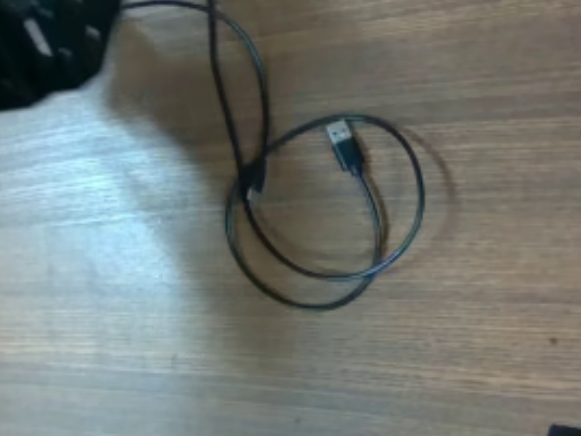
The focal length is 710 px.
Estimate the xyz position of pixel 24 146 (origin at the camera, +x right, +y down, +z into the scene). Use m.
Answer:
(-0.201, -0.054, 0.514)

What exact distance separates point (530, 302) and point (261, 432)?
0.181 m

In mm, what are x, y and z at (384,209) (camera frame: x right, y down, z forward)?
(55, -5, 424)

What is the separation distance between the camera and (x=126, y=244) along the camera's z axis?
484 mm

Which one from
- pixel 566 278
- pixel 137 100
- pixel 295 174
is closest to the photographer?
pixel 566 278

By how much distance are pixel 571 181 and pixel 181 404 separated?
276 millimetres

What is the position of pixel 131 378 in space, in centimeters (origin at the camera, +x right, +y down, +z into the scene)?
(-11.1, 11.1, 48.2)

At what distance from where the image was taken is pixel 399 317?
421 millimetres

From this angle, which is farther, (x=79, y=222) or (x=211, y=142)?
(x=79, y=222)

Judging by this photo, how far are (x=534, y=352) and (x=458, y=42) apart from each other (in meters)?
0.177

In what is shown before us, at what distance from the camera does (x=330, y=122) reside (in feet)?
1.427

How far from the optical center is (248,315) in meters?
0.453

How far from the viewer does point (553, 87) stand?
0.394m

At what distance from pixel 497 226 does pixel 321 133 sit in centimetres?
11.6

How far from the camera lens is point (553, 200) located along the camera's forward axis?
39.4 cm

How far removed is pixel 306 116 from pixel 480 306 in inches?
5.97

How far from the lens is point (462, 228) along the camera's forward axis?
41.0 cm

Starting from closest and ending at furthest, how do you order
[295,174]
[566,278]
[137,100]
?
[566,278] < [295,174] < [137,100]

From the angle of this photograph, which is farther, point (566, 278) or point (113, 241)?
point (113, 241)

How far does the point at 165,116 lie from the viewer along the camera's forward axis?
474mm

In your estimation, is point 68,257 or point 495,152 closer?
point 495,152

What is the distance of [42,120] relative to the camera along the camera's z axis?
0.508 metres

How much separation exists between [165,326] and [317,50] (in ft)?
0.678
